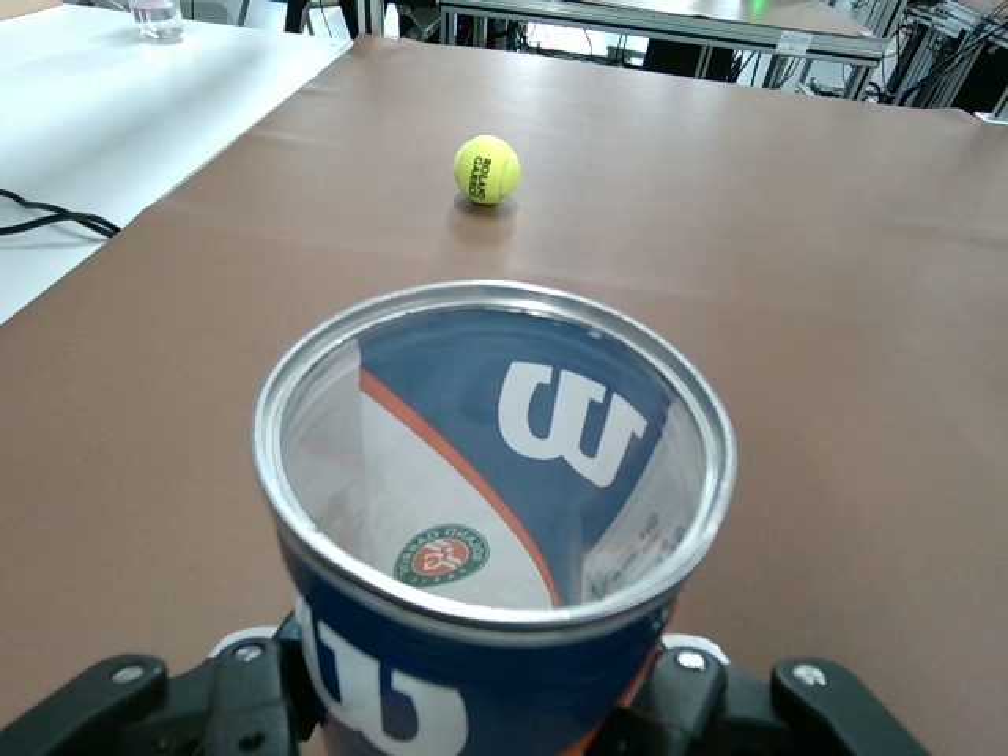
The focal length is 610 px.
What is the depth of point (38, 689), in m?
0.26
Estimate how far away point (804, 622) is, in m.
0.31
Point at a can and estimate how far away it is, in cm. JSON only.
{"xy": [495, 465], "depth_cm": 15.2}
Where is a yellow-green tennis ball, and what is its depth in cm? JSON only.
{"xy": [489, 172], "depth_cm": 61.6}
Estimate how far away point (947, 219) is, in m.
0.73
